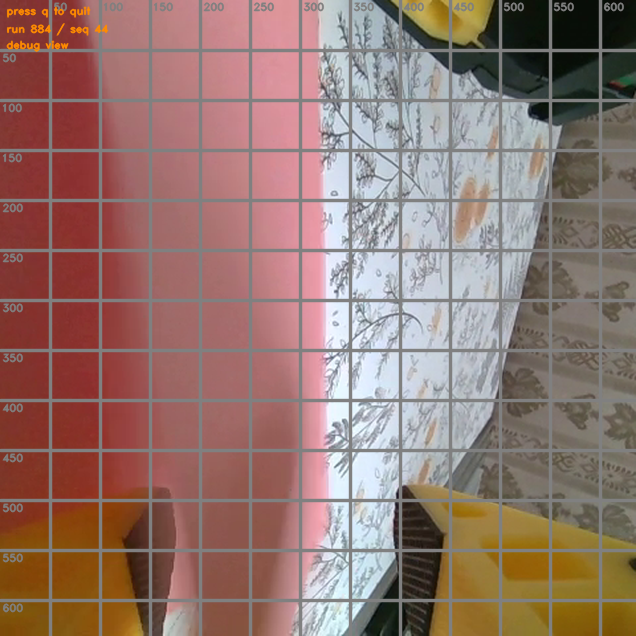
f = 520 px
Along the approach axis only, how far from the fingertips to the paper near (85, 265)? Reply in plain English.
The along-axis distance from the fingertips to the paper near (85, 265) works out to 1.9 cm.
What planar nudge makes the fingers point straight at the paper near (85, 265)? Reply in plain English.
The in-plane displacement between the gripper axis and the paper near (85, 265) amounts to 3.6 cm to the left and 4.0 cm up.
